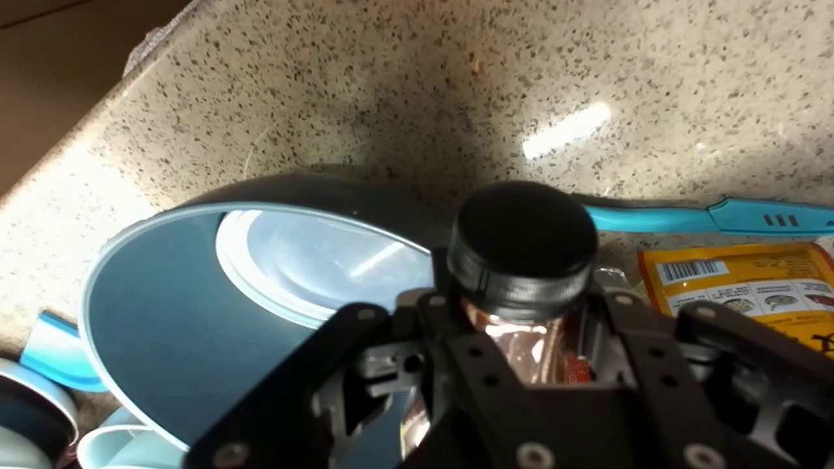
The estimated width of the black cap is 37mm.
Looking through the camera, the black cap is about 125mm away.
